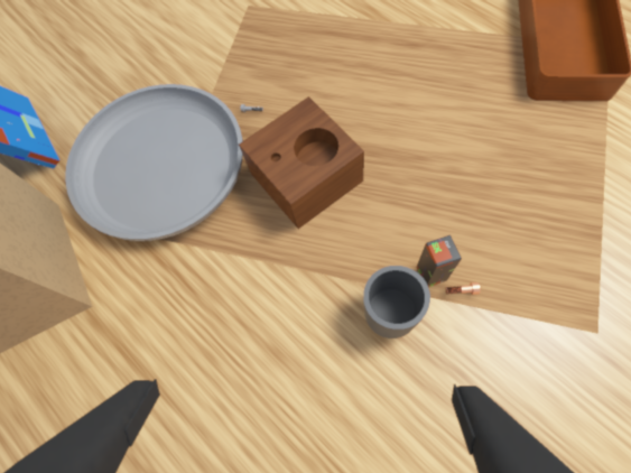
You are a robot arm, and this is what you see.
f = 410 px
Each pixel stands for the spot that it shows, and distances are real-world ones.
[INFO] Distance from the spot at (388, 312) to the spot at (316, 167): 5 inches
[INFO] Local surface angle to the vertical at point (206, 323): 90 deg
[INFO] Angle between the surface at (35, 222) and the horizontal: 90 deg
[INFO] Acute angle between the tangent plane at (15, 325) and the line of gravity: 0 deg
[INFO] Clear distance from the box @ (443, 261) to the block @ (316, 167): 4 inches
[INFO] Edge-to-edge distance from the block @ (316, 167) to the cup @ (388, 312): 3 inches
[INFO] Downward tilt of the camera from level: 65 deg
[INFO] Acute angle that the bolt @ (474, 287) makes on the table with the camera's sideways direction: 3 deg
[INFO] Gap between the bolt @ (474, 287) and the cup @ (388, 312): 1 inch
